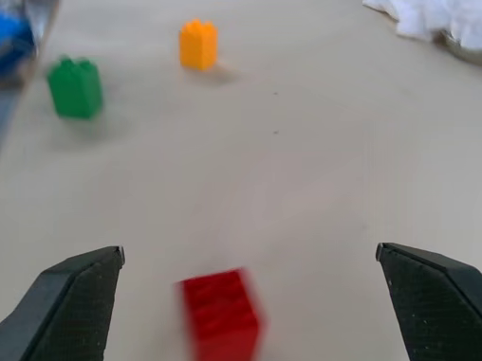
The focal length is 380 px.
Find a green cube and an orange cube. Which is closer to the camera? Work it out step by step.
Green cube: pixel (75, 85), depth: about 30.3 cm
Orange cube: pixel (197, 37), depth: about 39.0 cm
Comparison: 30.3 < 39.0
Closer to the camera: green cube
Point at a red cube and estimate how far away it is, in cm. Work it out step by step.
Pixel: (223, 317)
Endpoints: (189, 329), (259, 315)
Apparent span = sqrt((259 - 189)^2 + (329 - 315)^2) = 71 px
Actual span: about 2.9 cm
Distance = focal length * actual span / apparent span = 380 * 2.9 / 71 = 15.5 cm
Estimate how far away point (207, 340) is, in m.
0.148
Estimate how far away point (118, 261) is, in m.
0.103
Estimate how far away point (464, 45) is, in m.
0.488
